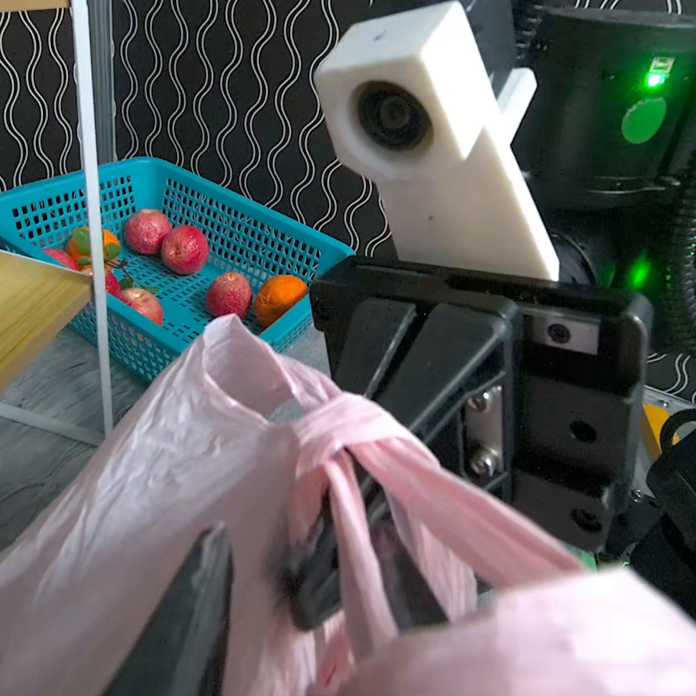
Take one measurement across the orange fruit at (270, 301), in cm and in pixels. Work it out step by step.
Real size ≈ 6.5 cm
Opposite edges: (254, 316), (297, 278)
Size in pixels = sqrt((297 - 254)^2 + (316 - 278)^2) = 57 px
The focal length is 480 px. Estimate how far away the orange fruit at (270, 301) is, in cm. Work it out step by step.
Depth = focal length * real size / size in pixels = 480 * 6.5 / 57 = 54.7 cm
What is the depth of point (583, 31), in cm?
14.2
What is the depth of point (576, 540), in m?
0.141
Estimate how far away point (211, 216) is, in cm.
65.2
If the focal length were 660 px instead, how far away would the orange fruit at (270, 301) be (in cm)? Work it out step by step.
Depth = focal length * real size / size in pixels = 660 * 6.5 / 57 = 75.3 cm
